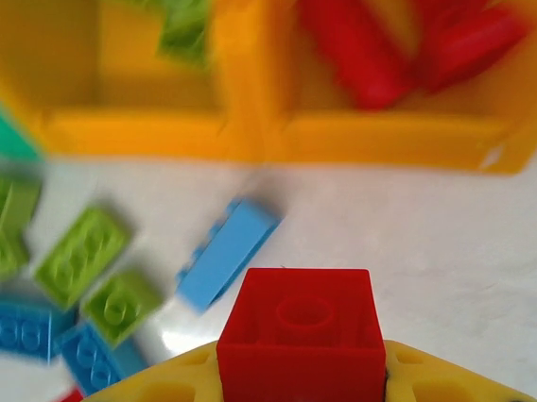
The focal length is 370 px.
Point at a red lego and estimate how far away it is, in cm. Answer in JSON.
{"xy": [301, 346], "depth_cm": 6.8}
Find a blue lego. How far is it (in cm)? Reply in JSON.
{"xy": [233, 241], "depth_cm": 19.0}
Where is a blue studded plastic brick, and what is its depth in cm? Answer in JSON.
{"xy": [97, 365], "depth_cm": 22.4}
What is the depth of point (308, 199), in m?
0.213
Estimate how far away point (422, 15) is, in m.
0.174
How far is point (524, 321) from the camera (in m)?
0.201
